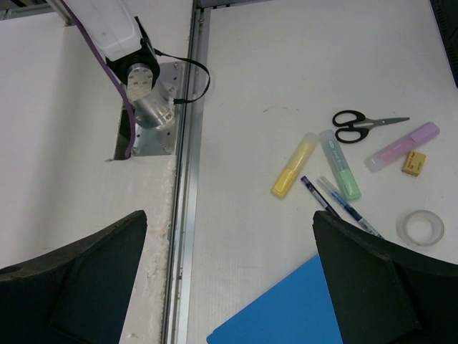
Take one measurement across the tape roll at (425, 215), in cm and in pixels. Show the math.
True size ≈ 4.8 cm
Edge pixels: (420, 210), (420, 246)
Size in the image = 246 - 210 = 36 px
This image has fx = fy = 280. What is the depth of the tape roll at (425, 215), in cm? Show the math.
Depth = focal length · true size / size in the image = 280 · 4.8 / 36 = 37.3 cm
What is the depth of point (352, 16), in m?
0.524
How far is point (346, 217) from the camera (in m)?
0.411
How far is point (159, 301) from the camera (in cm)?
42.0
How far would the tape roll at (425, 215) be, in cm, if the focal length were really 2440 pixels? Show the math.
Depth = focal length · true size / size in the image = 2440 · 4.8 / 36 = 325.3 cm
